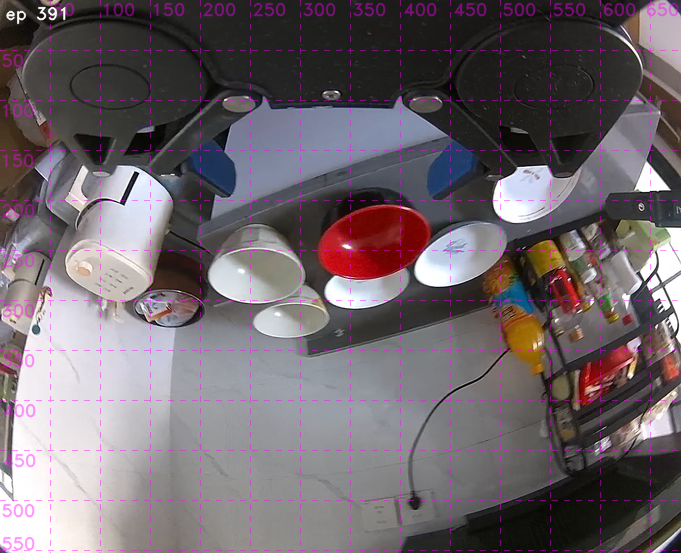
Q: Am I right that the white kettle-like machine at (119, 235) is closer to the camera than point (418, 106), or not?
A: no
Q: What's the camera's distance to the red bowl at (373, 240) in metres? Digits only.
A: 0.526
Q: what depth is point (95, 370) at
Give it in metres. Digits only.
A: 0.708
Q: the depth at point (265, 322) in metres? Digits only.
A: 0.656
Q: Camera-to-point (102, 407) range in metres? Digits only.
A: 0.685
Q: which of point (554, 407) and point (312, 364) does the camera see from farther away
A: point (312, 364)
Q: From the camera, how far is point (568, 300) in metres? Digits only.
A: 0.531
